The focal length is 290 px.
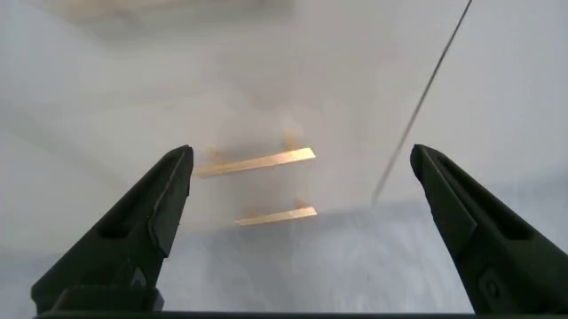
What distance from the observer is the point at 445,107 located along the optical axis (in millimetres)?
322

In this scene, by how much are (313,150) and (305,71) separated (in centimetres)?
13.4

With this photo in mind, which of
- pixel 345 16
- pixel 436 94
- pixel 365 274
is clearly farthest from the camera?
pixel 365 274

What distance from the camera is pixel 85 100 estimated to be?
0.740 ft

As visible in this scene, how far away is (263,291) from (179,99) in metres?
0.593

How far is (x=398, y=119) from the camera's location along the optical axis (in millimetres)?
325

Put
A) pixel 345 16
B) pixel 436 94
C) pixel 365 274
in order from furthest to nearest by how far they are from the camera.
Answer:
pixel 365 274 → pixel 436 94 → pixel 345 16

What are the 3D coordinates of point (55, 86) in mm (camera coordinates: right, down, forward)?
(-167, -53, 210)

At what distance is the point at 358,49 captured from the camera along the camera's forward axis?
0.230 metres

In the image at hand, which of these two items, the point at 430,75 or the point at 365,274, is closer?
the point at 430,75

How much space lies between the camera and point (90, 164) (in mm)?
297

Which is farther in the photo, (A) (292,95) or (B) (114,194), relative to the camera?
(B) (114,194)

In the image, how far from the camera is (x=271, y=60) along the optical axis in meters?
0.225

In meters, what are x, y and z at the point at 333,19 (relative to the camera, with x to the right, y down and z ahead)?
(0.037, -0.099, 0.203)

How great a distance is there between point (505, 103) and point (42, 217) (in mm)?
614

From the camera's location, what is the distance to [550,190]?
73.3 cm

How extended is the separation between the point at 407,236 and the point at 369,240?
0.097 metres

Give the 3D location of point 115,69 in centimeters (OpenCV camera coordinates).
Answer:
(-12.0, -6.4, 20.7)

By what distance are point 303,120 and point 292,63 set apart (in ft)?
0.255

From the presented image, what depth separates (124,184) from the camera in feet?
1.144

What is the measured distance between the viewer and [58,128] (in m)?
0.247

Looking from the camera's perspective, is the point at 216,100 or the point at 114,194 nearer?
the point at 216,100

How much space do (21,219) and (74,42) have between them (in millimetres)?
334
